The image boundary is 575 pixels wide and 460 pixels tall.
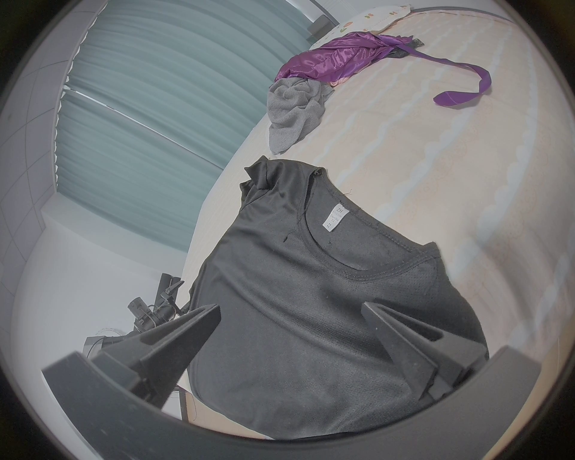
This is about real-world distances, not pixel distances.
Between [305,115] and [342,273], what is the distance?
1.007 feet

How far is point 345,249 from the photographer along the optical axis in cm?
14.4

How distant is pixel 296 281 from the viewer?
0.555ft

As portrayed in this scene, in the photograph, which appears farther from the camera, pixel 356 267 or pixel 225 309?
pixel 225 309

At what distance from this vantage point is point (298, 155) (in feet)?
0.977

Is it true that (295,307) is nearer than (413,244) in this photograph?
No

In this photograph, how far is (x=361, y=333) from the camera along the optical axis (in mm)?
99

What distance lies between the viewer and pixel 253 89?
106.6 centimetres

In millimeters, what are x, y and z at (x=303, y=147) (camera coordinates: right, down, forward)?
(33, -170, 296)

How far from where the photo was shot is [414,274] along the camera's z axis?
90 mm

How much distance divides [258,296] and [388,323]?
17.9 centimetres

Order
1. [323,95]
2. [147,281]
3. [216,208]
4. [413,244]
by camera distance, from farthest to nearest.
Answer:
[147,281], [216,208], [323,95], [413,244]

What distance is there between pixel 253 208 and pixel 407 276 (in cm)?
30.5

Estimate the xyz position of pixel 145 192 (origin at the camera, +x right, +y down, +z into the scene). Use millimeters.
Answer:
(-1760, -471, 1477)

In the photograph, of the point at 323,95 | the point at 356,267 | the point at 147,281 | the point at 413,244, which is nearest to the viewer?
the point at 413,244

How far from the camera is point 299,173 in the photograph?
25.0 centimetres

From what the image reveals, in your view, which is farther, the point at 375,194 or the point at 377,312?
the point at 375,194

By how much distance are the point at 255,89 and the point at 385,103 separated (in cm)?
145.2

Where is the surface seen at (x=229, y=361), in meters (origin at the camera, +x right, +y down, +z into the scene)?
(-0.094, 0.214, 0.198)

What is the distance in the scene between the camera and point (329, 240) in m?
0.164

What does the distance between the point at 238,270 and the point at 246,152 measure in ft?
2.370

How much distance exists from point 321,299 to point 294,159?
0.267 meters

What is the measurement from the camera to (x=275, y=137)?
1.165 ft
